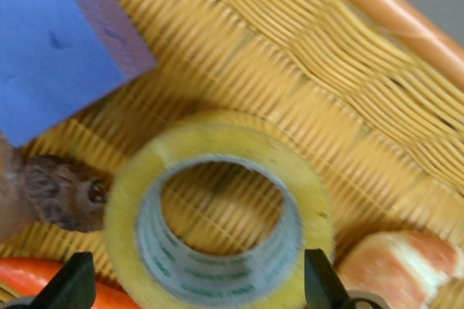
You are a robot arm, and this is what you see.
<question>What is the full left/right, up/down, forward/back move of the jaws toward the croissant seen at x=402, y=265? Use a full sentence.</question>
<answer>I'd say 11 cm to the right, 2 cm down and 2 cm forward.</answer>
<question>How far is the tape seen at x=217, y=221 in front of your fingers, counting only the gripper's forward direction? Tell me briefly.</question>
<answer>6 cm from the fingertips.</answer>
